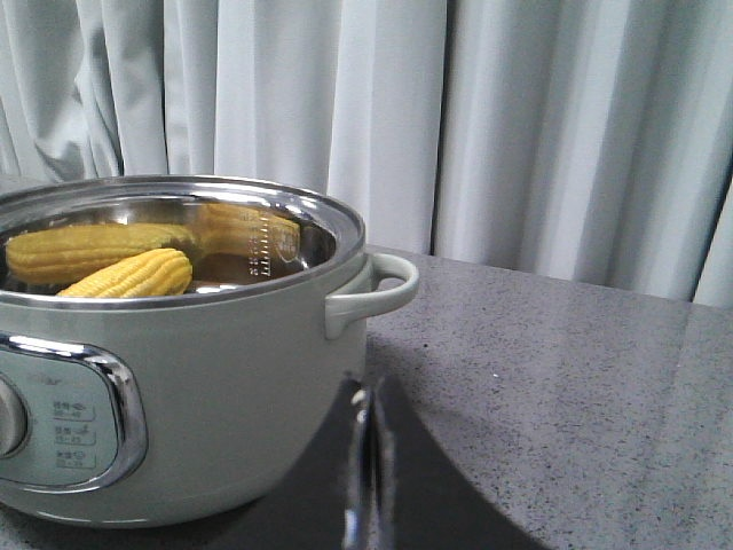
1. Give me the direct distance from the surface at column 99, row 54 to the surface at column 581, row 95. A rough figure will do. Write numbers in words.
sixty-eight centimetres
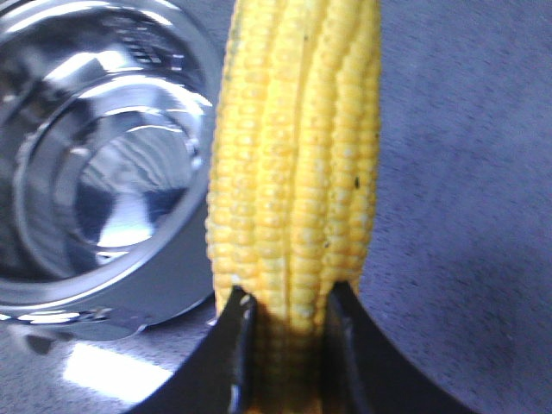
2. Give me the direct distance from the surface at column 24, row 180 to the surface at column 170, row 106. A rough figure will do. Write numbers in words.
fourteen centimetres
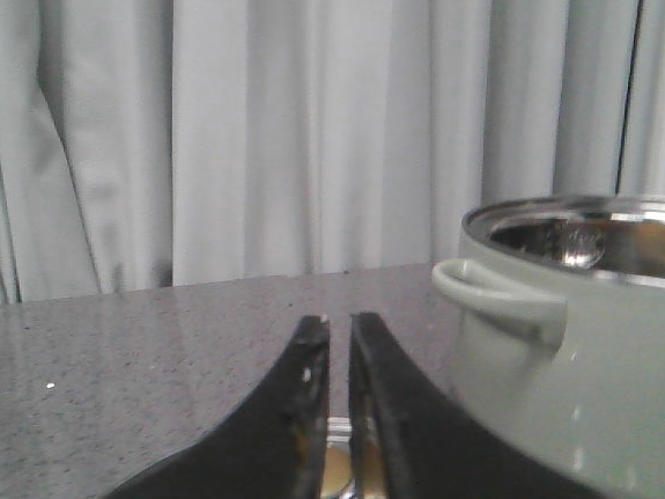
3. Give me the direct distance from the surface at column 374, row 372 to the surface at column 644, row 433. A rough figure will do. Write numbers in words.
twenty-two centimetres
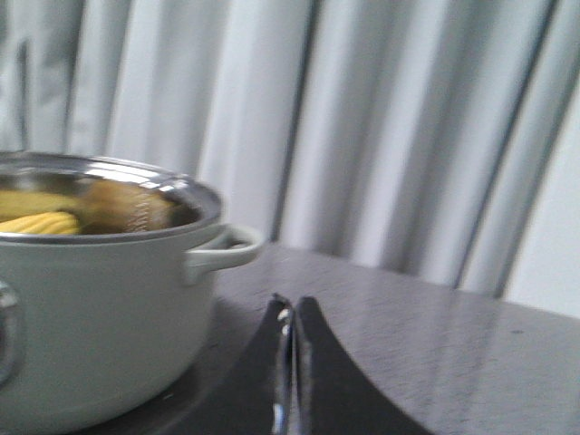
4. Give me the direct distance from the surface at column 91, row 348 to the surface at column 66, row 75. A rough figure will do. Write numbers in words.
seventy-one centimetres
